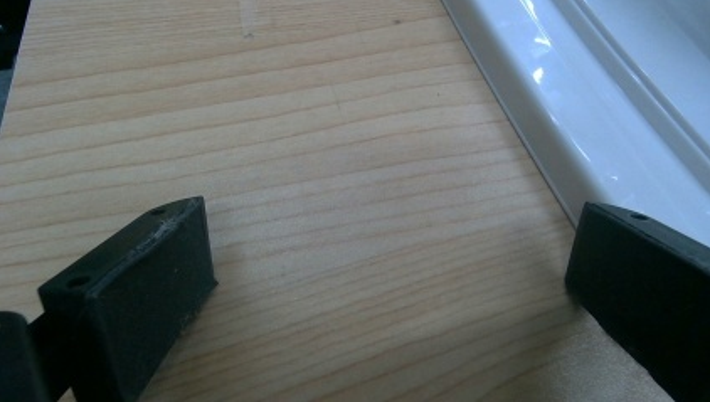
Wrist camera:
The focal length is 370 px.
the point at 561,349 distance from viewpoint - 3.6 inches.
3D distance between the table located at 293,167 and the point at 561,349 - 3.4 inches.
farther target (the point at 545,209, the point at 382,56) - The point at 382,56.
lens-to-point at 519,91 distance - 4.7 inches.
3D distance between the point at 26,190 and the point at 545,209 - 6.0 inches.
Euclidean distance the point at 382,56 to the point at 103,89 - 3.8 inches.
